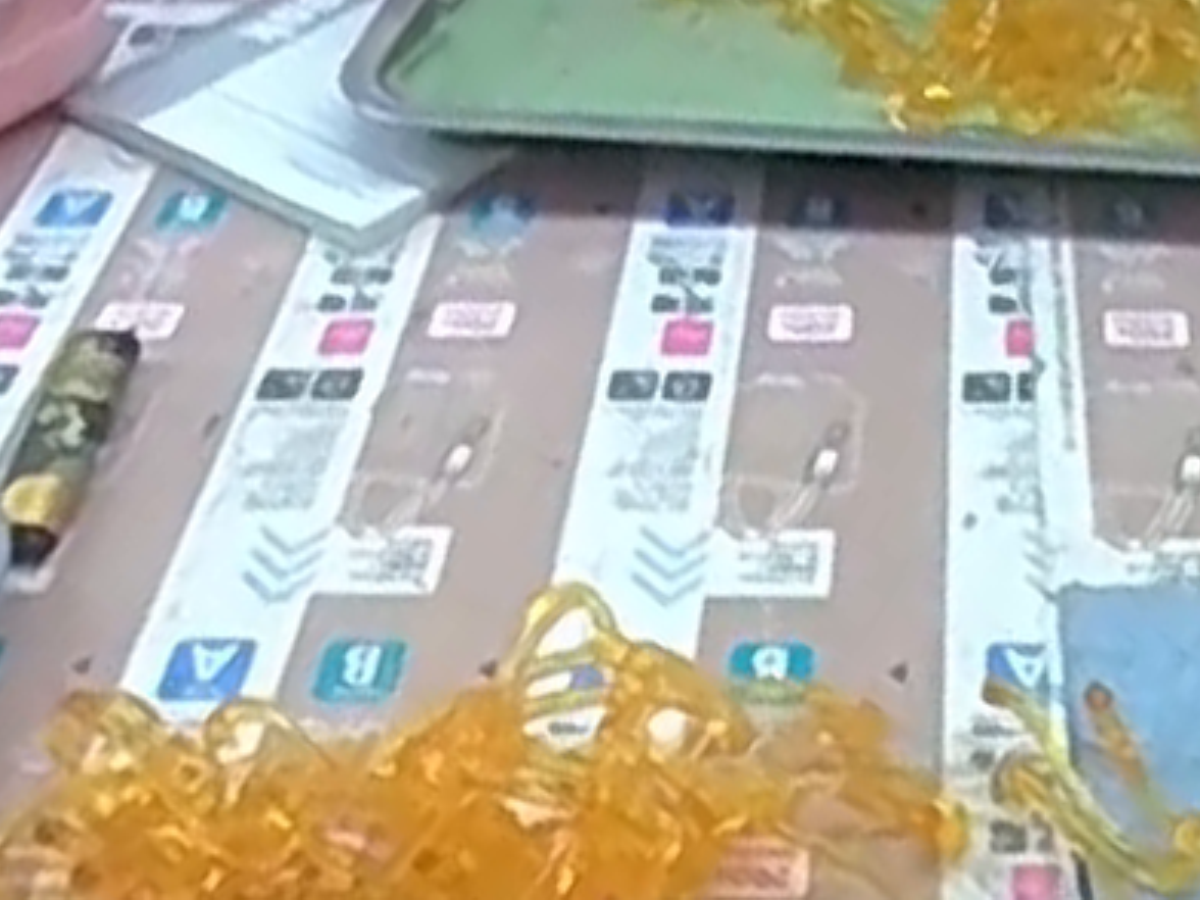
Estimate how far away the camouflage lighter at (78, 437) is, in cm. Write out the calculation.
Endpoints: (109, 329), (12, 571)
True size ≈ 6.7 cm
Size in pixels = √((109 - 12)² + (571 - 329)²) = 261 px
Focal length ≈ 2210 px
Depth = focal length × true size / size in pixels = 2210 × 6.7 / 261 = 56.7 cm
